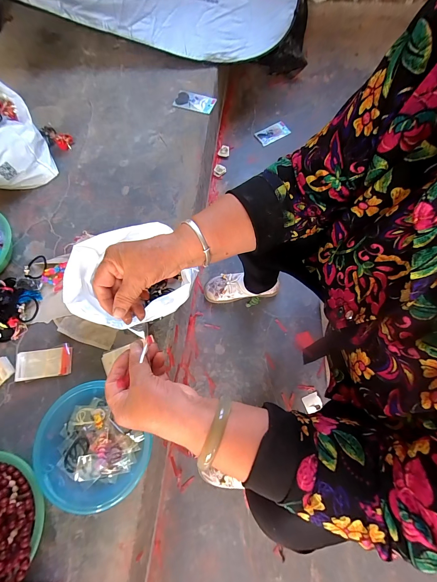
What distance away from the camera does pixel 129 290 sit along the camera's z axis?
300 mm

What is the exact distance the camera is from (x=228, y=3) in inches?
39.48

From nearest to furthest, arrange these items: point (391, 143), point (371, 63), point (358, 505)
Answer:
1. point (391, 143)
2. point (358, 505)
3. point (371, 63)

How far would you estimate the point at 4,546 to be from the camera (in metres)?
0.45

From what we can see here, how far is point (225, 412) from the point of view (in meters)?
0.28

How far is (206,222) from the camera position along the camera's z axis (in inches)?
12.95

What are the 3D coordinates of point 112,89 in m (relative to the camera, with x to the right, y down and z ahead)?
(-0.382, -0.728, 0.948)

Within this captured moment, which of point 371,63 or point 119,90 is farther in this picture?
point 371,63

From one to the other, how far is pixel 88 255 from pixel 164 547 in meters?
0.75

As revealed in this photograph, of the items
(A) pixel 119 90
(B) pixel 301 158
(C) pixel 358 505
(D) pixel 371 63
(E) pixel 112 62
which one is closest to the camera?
(C) pixel 358 505

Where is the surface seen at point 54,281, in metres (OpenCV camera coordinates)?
(-0.436, -0.026, 0.699)

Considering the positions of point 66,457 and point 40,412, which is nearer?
point 66,457

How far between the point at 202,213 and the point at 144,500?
1.982 feet

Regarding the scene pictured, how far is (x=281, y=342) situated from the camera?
0.81 m

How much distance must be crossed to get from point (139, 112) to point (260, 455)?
105.7 cm

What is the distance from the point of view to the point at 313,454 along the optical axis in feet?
0.84

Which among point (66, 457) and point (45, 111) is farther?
point (45, 111)

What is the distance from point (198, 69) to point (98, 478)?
4.161ft

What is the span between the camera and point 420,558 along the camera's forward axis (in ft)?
0.69

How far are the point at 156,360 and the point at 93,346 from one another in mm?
411

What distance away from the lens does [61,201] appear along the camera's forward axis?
0.79m

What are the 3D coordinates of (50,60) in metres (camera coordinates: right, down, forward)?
(-0.667, -0.912, 1.040)

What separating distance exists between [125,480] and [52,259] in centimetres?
57.5
